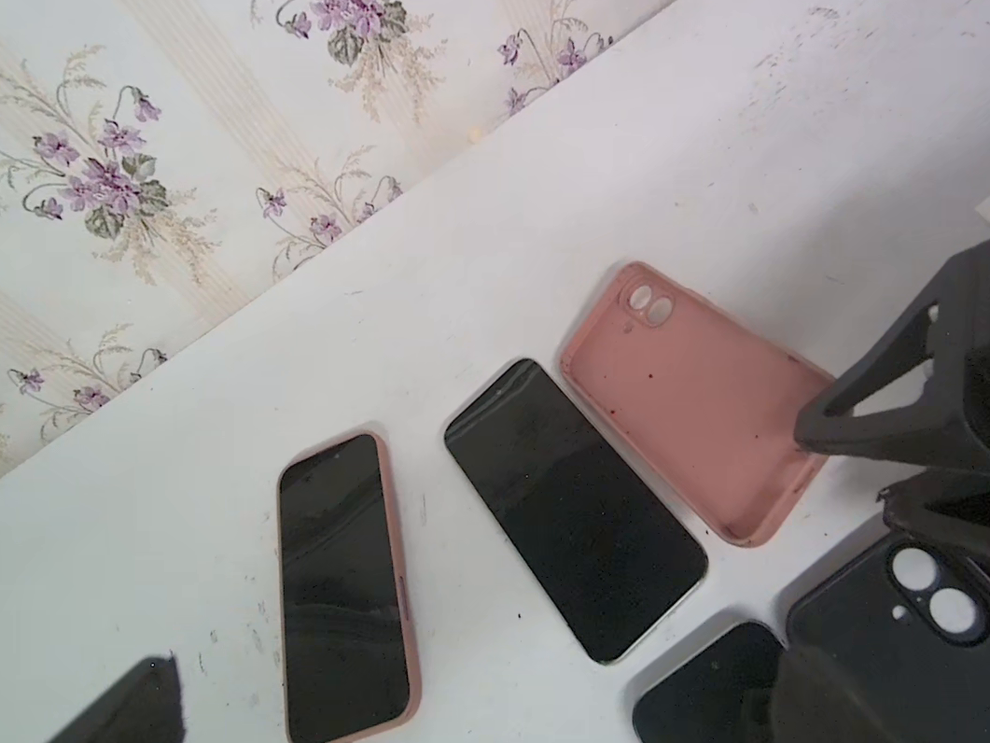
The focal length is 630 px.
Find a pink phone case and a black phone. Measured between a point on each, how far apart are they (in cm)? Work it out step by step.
Pink phone case: at (691, 401), depth ≈ 32.9 cm
Black phone: at (570, 504), depth ≈ 32.2 cm
Offset in the image plane ≈ 8.1 cm
Depth offset = 32.9 - 32.2 = 0.7 cm
Distance = sqrt(offset in the image plane^2 + depth offset^2) = sqrt(8.1^2 + 0.7^2) = 8.1 cm
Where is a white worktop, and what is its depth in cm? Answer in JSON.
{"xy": [859, 98], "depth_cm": 37.9}
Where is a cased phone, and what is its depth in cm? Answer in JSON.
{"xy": [346, 588], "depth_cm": 34.5}
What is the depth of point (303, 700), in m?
0.32
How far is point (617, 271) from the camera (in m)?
0.39
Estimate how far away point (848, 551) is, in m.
0.27
